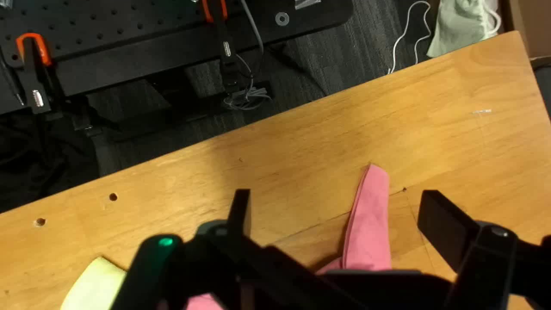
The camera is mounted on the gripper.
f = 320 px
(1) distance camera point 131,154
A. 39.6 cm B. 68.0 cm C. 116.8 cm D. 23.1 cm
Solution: C.
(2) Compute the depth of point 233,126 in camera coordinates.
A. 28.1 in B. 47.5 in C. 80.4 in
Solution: B.
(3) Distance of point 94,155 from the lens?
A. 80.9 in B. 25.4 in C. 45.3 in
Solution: C.
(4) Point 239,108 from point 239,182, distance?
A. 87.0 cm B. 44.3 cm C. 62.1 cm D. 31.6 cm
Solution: A.
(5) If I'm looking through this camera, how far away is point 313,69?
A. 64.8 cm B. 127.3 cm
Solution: B.
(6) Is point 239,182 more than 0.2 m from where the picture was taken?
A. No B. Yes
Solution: B.
